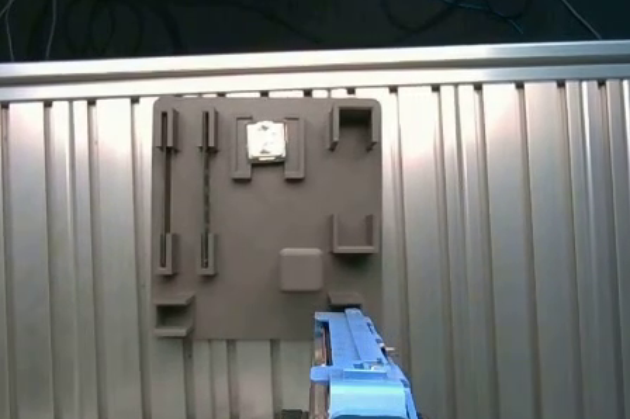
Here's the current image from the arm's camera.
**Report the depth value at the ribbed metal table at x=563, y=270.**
The camera is 51cm from the ribbed metal table at x=563, y=270.

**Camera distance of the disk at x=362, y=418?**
Its depth is about 11cm.

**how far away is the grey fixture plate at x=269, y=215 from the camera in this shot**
About 50cm from the camera.

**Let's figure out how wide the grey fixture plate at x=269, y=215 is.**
My estimate is 20cm.

